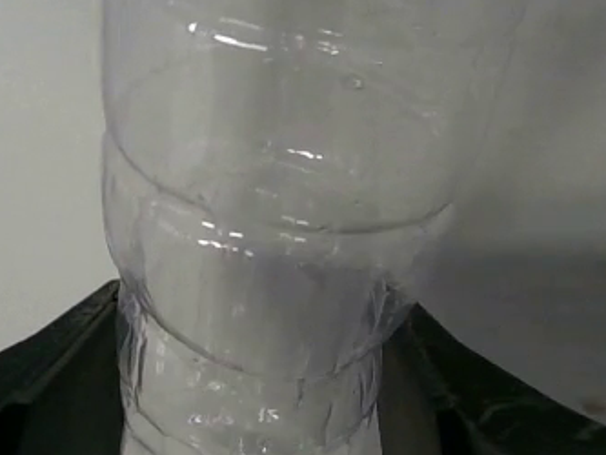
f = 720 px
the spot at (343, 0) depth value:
5.3 in
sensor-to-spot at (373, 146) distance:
5.6 in
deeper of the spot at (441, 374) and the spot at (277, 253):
the spot at (277, 253)
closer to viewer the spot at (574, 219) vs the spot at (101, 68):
the spot at (574, 219)
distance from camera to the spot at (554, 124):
5.0 in
